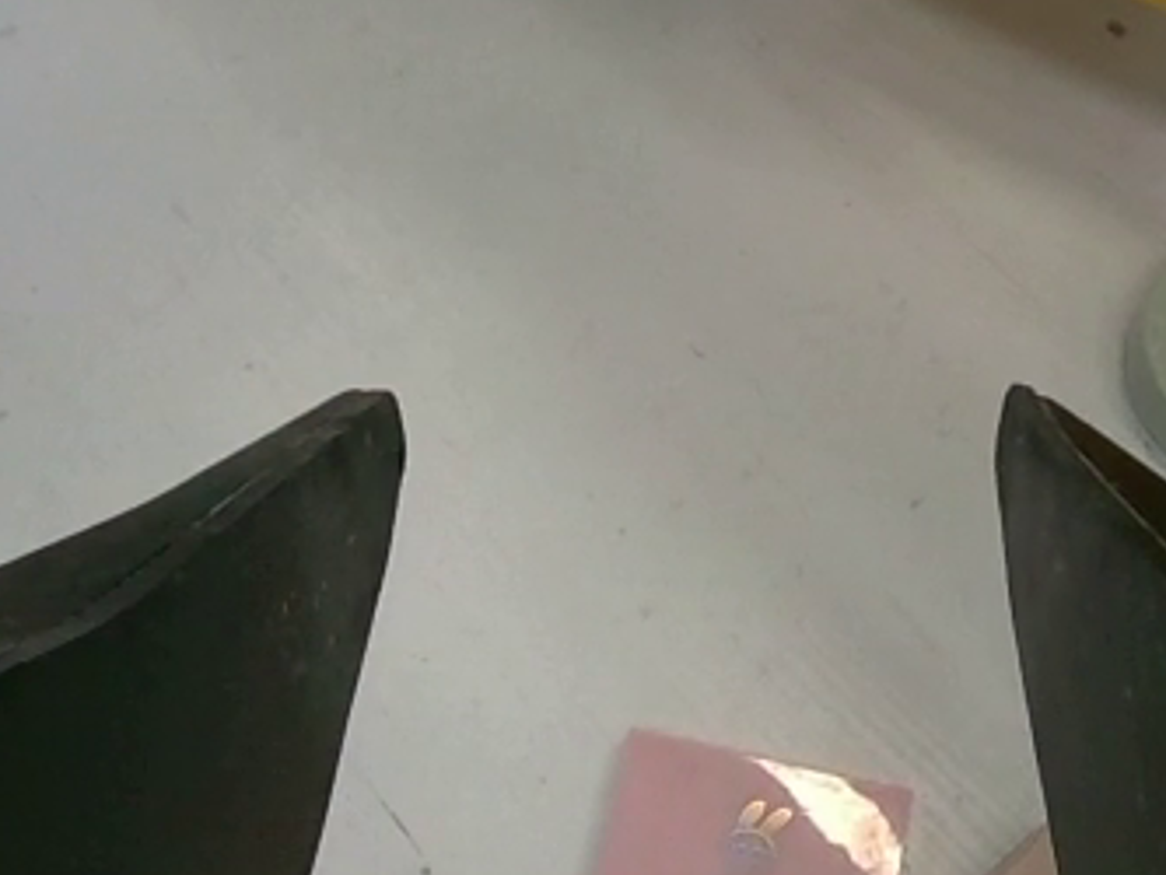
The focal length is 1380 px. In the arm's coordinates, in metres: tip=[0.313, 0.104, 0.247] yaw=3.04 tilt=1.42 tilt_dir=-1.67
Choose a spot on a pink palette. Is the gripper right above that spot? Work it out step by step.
Pink palette: pixel (744, 869)
Spot straight below the gripper: (722, 799)
Error right in the picture: about 0.006 m
Error up in the picture: about -0.017 m
Picture right, in the arm's axes = (cos(yaw), sin(yaw)) = (cos(3.04), sin(3.04)) = (-0.995, 0.101)
Picture up, in the arm's axes = (-sin(yaw), cos(yaw)) = (-0.101, -0.995)
Move = error right * picture right + error up * picture up = 0.006 * (-0.995, 0.101) + (-0.017) * (-0.101, -0.995) = (-0.004, 0.018) m
Goal = tip + move = (0.313, 0.104) + (-0.004, 0.018) = (0.309, 0.122) m
Distance to move = sqrt((-0.004)^2 + 0.018^2) = 0.018 m
Lined up (within 0.02 m)? 0.018 < 0.02, so yes
